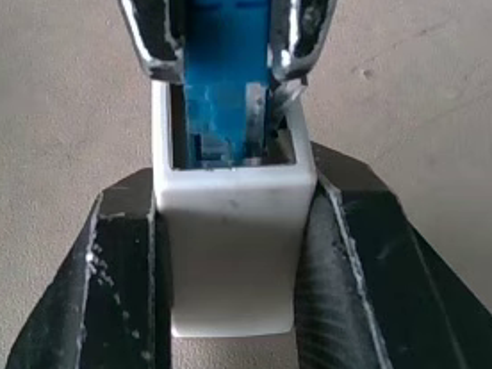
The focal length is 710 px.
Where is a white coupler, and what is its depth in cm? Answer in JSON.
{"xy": [227, 259], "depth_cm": 8.6}
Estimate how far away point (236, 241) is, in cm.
8.3
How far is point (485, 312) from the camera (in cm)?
6.6
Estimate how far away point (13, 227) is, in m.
0.12
